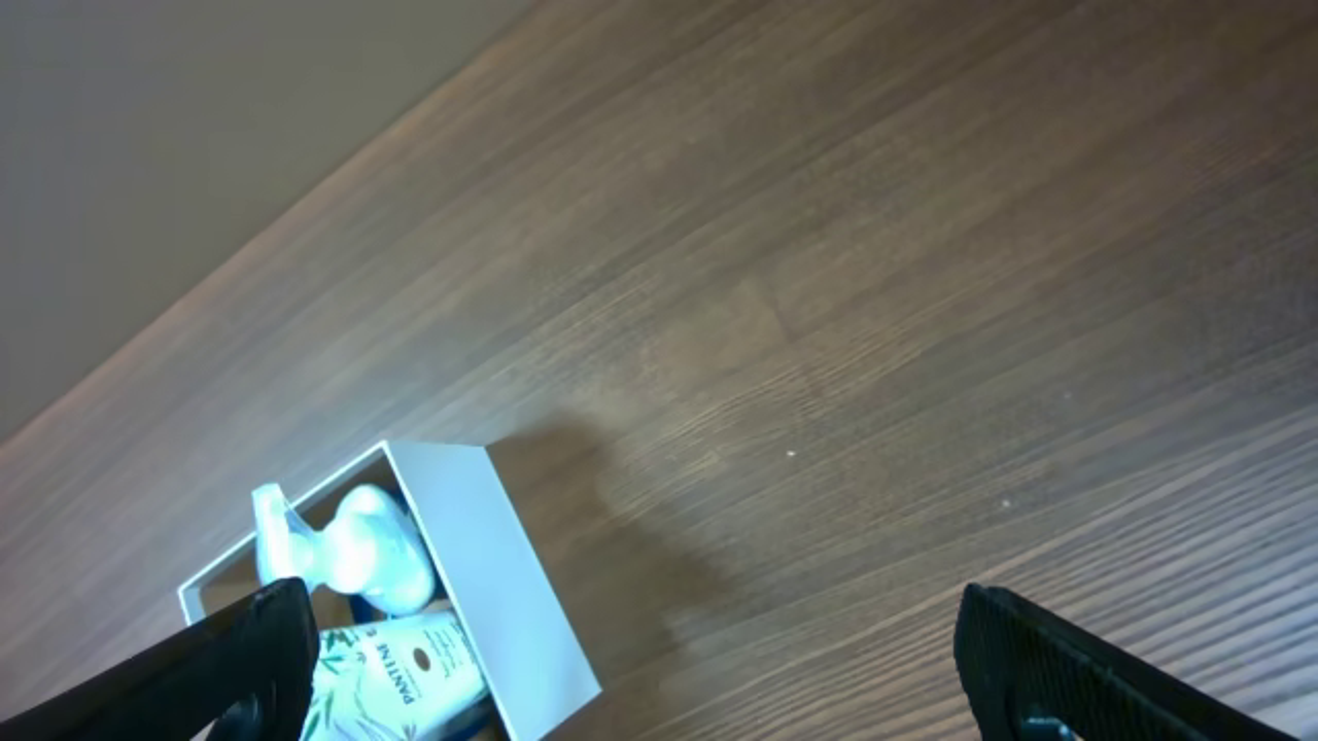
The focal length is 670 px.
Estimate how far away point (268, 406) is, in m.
0.558
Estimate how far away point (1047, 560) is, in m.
0.357
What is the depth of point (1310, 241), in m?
0.340
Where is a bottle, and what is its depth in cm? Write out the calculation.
Pixel: (363, 556)
Edge pixels: (257, 548), (426, 551)
Size in the image = √((426 - 257)² + (551 - 548)²) = 169 px
Physical size ≈ 8.4 cm
Depth = focal length × physical size / size in the image = 670 × 8.4 / 169 = 33.3 cm
